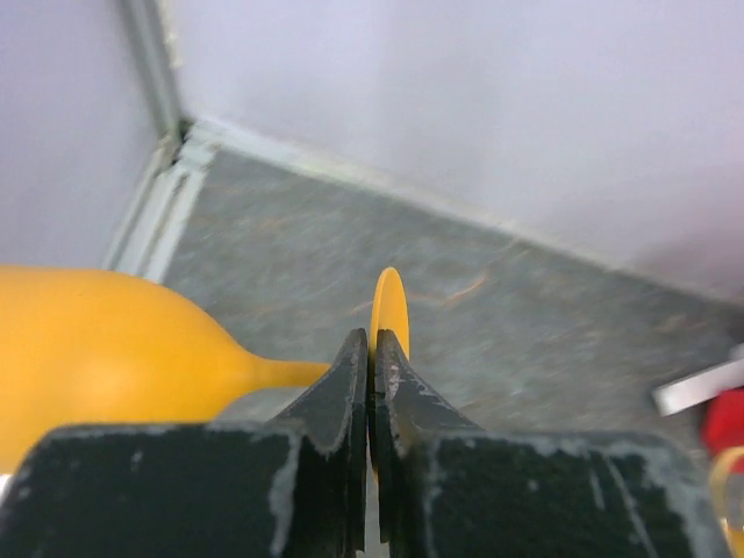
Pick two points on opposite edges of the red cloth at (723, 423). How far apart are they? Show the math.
True span ≈ 6.5 cm
Opposite edges: (723, 392), (723, 450)
Span in the image = 450 - 392 = 58 px
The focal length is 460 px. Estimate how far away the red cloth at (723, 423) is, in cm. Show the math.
Depth = focal length · true span / span in the image = 460 · 6.5 / 58 = 51.6 cm
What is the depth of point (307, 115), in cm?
48.4
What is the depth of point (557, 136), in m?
0.42
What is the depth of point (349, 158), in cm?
53.1
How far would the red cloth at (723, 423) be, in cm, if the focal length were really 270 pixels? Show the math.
Depth = focal length · true span / span in the image = 270 · 6.5 / 58 = 30.3 cm
